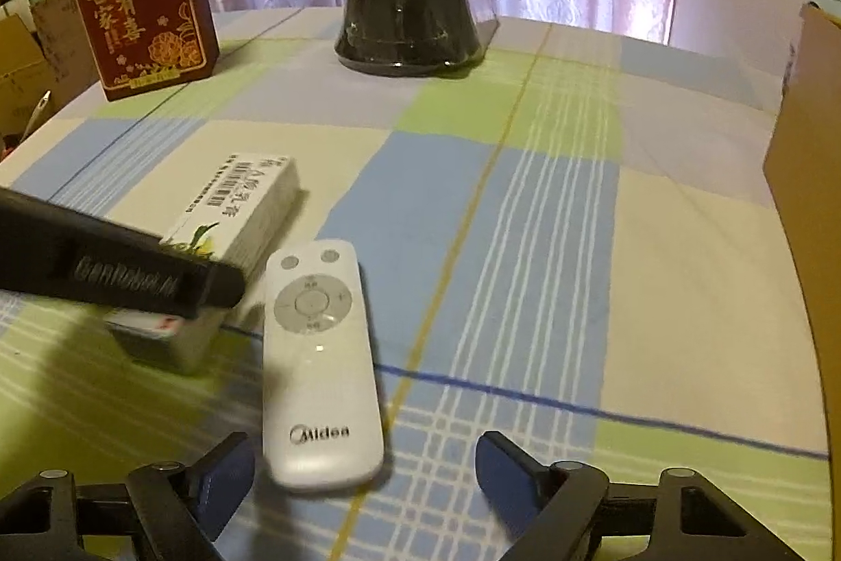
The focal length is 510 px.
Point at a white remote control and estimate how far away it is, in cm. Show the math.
Location: (320, 404)
Endpoints: (262, 373), (371, 358)
Apparent span = √((371 − 262)² + (373 − 358)²) = 110 px
Real span ≈ 4.0 cm
Distance from the camera = focal length × real span ÷ apparent span = 510 × 4.0 ÷ 110 = 18.5 cm
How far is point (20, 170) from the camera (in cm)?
35.8
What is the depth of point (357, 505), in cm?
16.2
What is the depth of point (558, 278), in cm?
21.9
